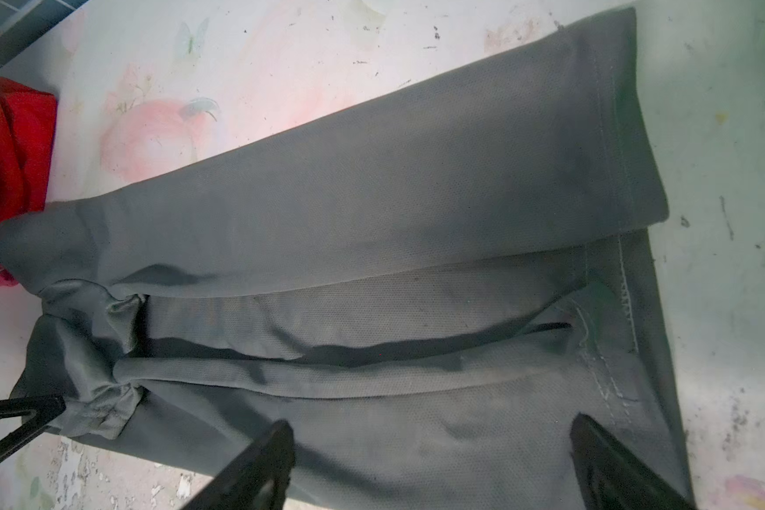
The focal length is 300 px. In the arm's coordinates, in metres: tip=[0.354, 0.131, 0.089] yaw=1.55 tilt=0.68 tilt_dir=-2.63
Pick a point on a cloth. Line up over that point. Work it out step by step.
Cloth: pixel (387, 279)
Going straight down, the gripper lands at: (466, 384)
Offset right in the picture ≈ -0.053 m
Offset up in the picture ≈ 0.049 m
Picture right, in the arm's axes = (cos(yaw), sin(yaw)) = (cos(1.55), sin(1.55)) = (0.021, 1.000)
Picture up, in the arm's axes = (-sin(yaw), cos(yaw)) = (-1.000, 0.021)
Move = offset right × picture right + offset up × picture up = -0.053 × (0.021, 1.000) + 0.049 × (-1.000, 0.021) = (-0.050, -0.052) m
New position = tip + move = (0.354, 0.131) + (-0.050, -0.052) = (0.304, 0.079) m
Length of the move = √((-0.050)² + (-0.052)²) = 0.072 m
Lined up to begin with (within 0.02 m)? 0.072 ≥ 0.02, so no
